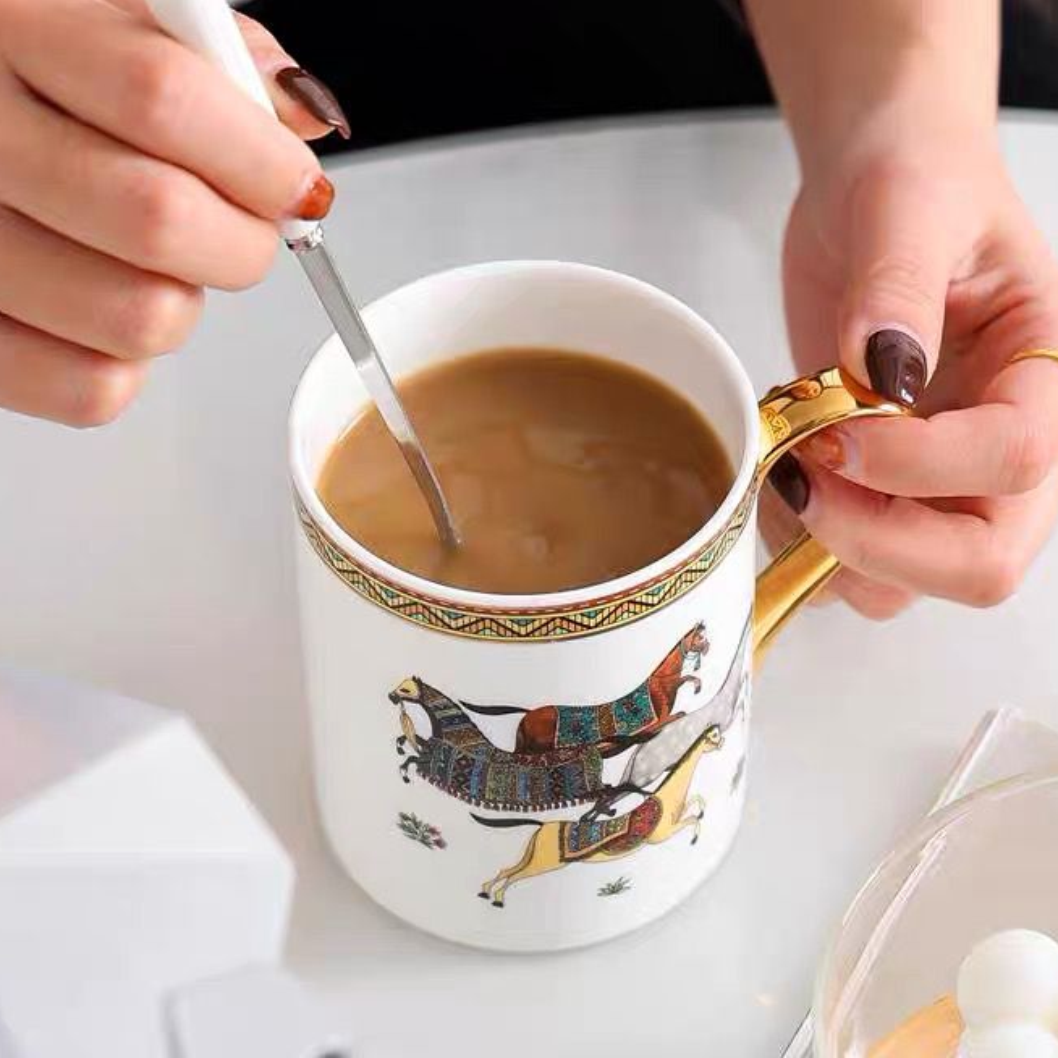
### Find the depth of the metal spoon. Give it in cm.
48.5

### How far is the white ceramic mug from me, looking through this camera, in cm?
50.1

### Estimate the true distance between the metal spoon at (227, 50) and the white ceramic mug at (542, 675). Give it in cm.
12.4

### How far from the camera would you say point (460, 623) is, in cm?
49.4

### Need depth of point (128, 232) from the camera. Give it in cm.
49.9

### How far from the camera would you say point (178, 211) is, in cm?
49.4

### Between point (921, 448) and point (460, 623), how far is it, in cm?
12.0

